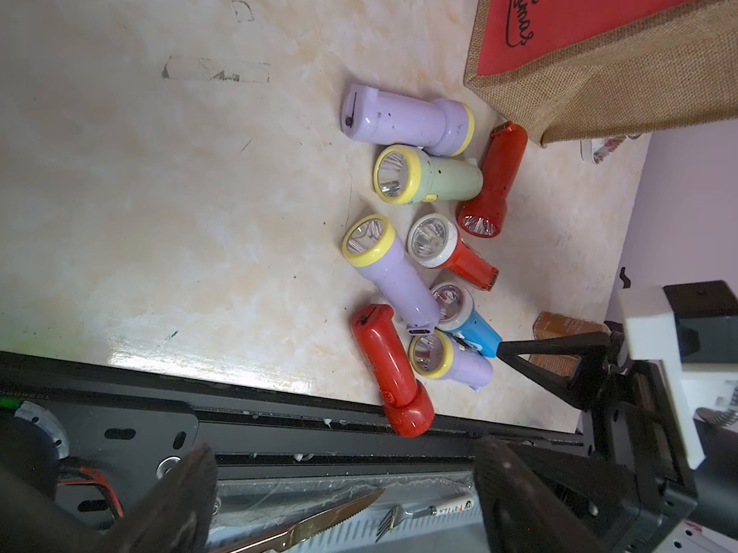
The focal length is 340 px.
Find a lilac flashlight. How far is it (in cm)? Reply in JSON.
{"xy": [384, 118], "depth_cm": 25.9}
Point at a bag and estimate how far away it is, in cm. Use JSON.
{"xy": [555, 31], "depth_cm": 30.2}
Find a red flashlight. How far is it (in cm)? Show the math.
Pixel: (479, 212)
Edges: (474, 234), (510, 122)
Span in pixels = √((510 − 474)² + (234 − 122)²) = 118 px
Actual span ≈ 12.3 cm
Depth = focal length × actual span ÷ span in pixels = 340 × 12.3 ÷ 118 = 35.4 cm
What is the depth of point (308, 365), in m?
0.290
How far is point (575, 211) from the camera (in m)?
0.556
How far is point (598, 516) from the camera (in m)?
0.185
